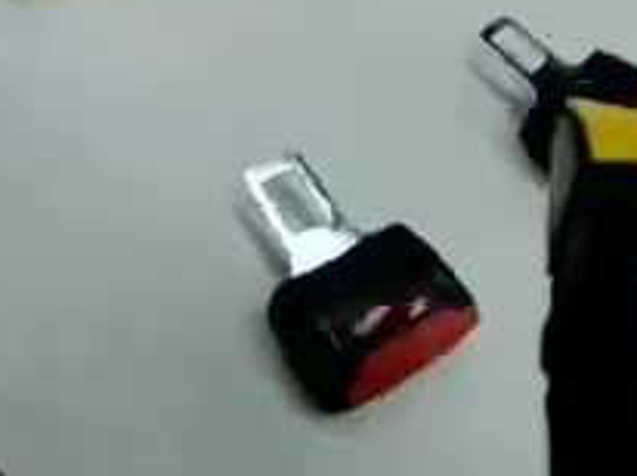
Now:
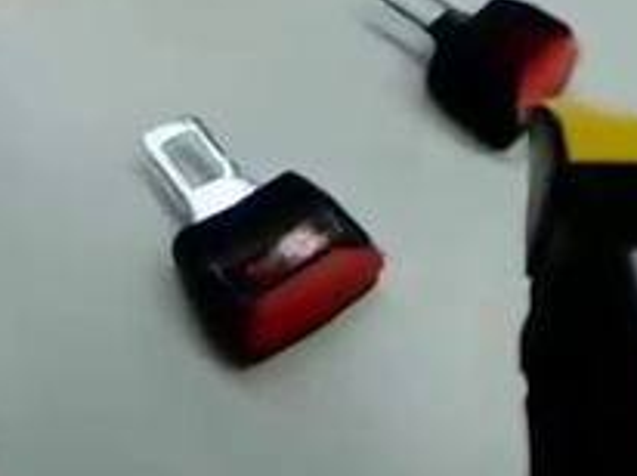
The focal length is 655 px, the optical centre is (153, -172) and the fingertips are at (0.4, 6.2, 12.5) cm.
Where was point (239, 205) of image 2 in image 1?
[344, 257]
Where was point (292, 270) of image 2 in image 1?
[395, 327]
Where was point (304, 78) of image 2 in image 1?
[404, 119]
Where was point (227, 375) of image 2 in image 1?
[315, 423]
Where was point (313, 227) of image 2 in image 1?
[421, 285]
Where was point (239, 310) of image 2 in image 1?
[337, 363]
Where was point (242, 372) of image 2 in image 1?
[330, 420]
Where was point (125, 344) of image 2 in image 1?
[215, 394]
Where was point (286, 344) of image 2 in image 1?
[376, 394]
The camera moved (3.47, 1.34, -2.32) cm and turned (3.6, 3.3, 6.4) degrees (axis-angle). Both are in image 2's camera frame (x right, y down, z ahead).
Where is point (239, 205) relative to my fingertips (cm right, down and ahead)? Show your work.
In image 1: (344, 257)
Lens distortion: too large to triangulate
Depth by eye ~ 16.7 cm
Right of the camera ~ 2.5 cm
Down from the camera ~ 11.0 cm
Offset = (right, down, depth) - fingertips = (2.5, 11.0, 16.7) - (0.4, 6.2, 12.5) = (2.1, 4.8, 4.2) cm
If I closed now, would that point be between the fingertips? no
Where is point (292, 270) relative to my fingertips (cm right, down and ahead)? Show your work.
In image 1: (395, 327)
Lens distortion: too large to triangulate
Depth by eye ~ 14.4 cm
Right of the camera ~ 3.7 cm
Down from the camera ~ 11.9 cm
Offset = (right, down, depth) - fingertips = (3.7, 11.9, 14.4) - (0.4, 6.2, 12.5) = (3.3, 5.7, 1.9) cm
If I closed now, would that point be between the fingertips? no
